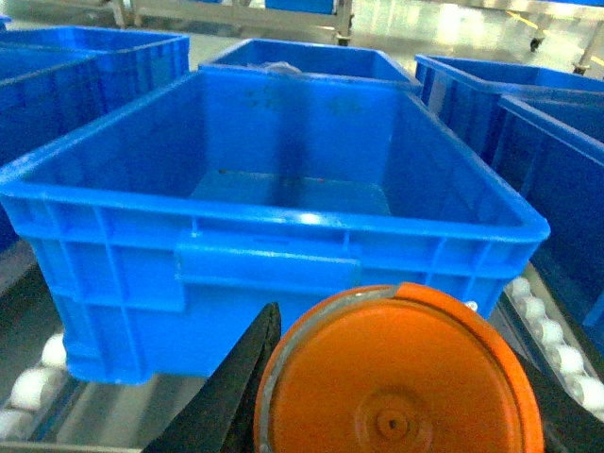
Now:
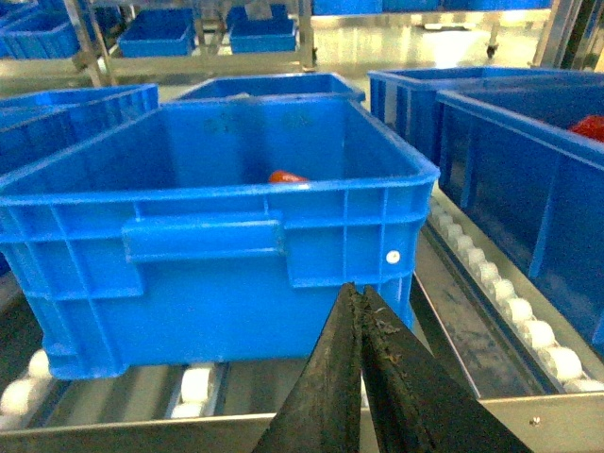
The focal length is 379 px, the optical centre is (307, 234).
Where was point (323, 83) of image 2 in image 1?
[366, 59]
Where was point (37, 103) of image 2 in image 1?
[60, 39]
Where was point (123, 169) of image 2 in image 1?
[158, 141]
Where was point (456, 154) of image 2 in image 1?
[511, 167]
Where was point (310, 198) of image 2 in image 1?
[396, 238]
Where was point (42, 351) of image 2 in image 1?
[58, 337]
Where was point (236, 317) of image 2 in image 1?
hidden
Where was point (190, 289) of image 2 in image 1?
[236, 311]
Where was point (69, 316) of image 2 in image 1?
[97, 319]
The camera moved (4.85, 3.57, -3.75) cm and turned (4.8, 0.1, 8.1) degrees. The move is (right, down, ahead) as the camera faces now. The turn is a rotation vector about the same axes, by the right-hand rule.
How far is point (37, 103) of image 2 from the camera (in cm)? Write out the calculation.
In image 1: (60, 39)
Lens distortion: small
With the camera's turn undone = (60, 39) rotated by (-4.8, -0.1, -8.1) degrees = (46, 112)
Disparity in x = 46 − 37 = 9 px, too small to triangulate
Depth by eye ≈ 99.0 cm
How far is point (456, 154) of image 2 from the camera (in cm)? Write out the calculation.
In image 1: (511, 167)
Lens distortion: small
With the camera's turn undone = (511, 167) rotated by (-4.8, -0.1, -8.1) degrees = (498, 172)
Disparity in x = 498 − 456 = 42 px
Pixels from centre = 498 − 307 = 191 px
Depth = (focal length × move right − pixels from centre × move ahead) ÷ disparity = (379 × 4.85 − 191 × (-3.75)) ÷ 42 = (1838.15 − (-716.25)) ÷ 42 = 2554.4 ÷ 42 = 60.8 cm
